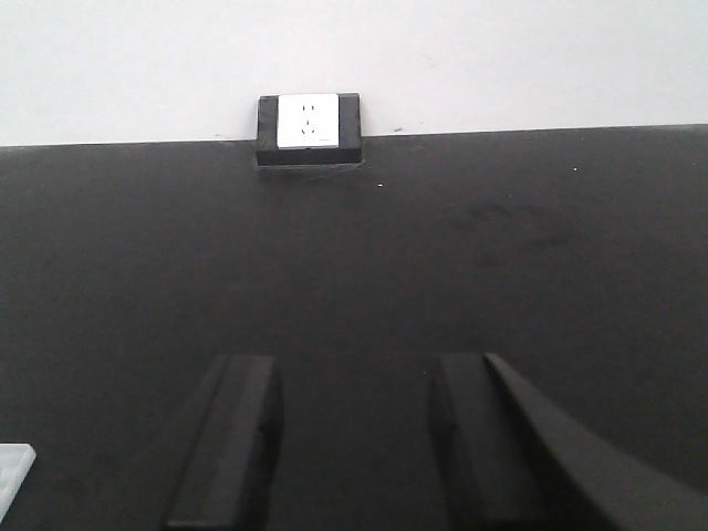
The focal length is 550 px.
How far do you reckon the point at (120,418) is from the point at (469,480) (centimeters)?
About 40.7 centimeters

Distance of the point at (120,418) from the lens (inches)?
About 16.8 inches

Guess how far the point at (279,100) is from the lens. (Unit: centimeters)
About 77.7 centimeters

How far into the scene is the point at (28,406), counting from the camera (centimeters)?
About 43.9 centimeters

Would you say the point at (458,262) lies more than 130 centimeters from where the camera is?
No

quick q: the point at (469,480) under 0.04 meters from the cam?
No

